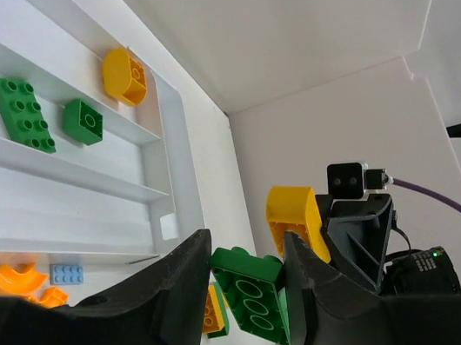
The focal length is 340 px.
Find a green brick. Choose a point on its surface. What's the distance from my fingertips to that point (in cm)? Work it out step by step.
Where the fingertips would meet: at (251, 237), depth ~ 14.9 cm
Green brick: at (18, 108), depth ~ 27.3 cm
Ahead = object depth - fingertip depth = 27.3 - 14.9 = 12.4 cm
Right of the fingertips ~ -19.4 cm
Down from the fingertips ~ -9.1 cm
Distance = sqrt(ahead**2 + right**2 + down**2) = sqrt(12.4**2 + (-19.4)**2 + (-9.1)**2) = 24.8 cm
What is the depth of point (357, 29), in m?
0.759
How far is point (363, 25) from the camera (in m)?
0.750
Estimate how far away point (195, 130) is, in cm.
68.5
